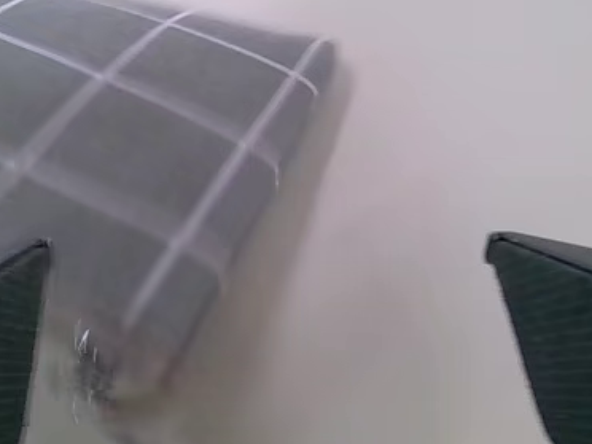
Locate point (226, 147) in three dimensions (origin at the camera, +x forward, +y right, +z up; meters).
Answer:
(0.159, -0.018, 0.019)

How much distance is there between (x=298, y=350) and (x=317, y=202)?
45mm

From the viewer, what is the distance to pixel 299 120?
6.95 inches

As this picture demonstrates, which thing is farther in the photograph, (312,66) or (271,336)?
(312,66)

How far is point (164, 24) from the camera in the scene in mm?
190

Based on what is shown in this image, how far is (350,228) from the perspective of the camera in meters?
0.16

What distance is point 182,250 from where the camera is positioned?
137 millimetres

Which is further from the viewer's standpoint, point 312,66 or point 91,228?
point 312,66

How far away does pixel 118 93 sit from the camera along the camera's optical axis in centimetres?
16.6

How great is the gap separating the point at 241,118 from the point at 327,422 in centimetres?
8.1

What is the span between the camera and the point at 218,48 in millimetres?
186

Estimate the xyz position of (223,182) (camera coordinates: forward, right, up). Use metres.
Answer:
(0.152, -0.018, 0.010)

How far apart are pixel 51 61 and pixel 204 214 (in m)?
0.07

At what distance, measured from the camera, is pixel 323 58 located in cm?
19.7

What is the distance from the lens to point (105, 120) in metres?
0.16

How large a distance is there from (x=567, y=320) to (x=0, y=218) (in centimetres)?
11.2

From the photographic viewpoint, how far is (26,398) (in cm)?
8.4

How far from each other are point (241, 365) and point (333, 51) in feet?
0.37

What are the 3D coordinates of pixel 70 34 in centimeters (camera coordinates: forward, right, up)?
(18.0, -6.7, 5.6)

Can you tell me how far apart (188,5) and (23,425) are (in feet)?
0.55
